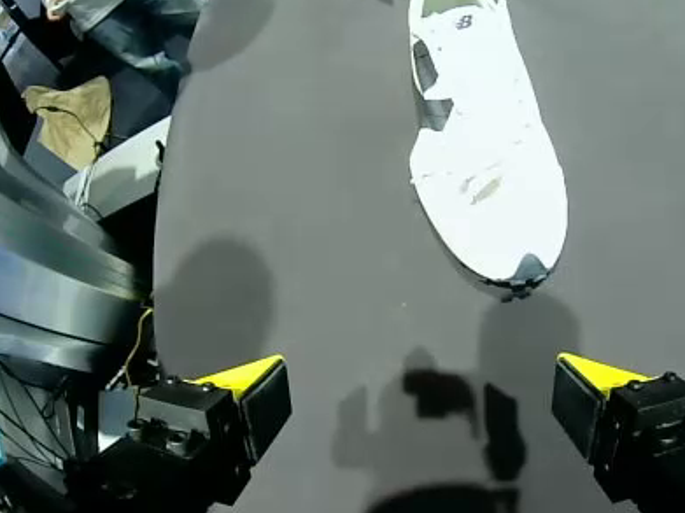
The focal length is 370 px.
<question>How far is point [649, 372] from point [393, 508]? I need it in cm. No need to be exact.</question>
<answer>22 cm</answer>
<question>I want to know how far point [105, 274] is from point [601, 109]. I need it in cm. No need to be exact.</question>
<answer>79 cm</answer>
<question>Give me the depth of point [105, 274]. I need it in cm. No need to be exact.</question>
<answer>60 cm</answer>
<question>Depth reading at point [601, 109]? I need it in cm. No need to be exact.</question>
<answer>27 cm</answer>
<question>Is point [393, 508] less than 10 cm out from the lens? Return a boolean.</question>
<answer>false</answer>
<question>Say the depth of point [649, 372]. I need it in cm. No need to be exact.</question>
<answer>20 cm</answer>
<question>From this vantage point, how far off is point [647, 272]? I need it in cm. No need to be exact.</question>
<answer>22 cm</answer>
